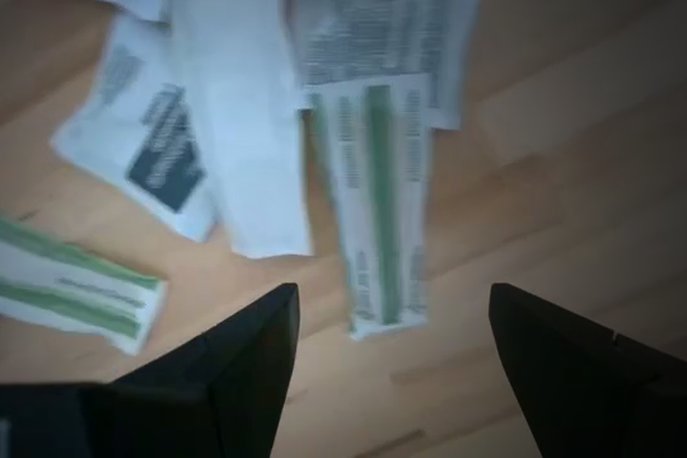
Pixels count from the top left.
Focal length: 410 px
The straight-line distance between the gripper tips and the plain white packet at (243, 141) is 6.9 centimetres.
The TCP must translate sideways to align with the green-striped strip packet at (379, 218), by 0.4 centimetres left.
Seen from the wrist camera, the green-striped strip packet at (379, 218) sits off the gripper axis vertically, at 1.4 centimetres up.
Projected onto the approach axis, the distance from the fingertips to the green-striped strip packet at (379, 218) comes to 3.2 centimetres.
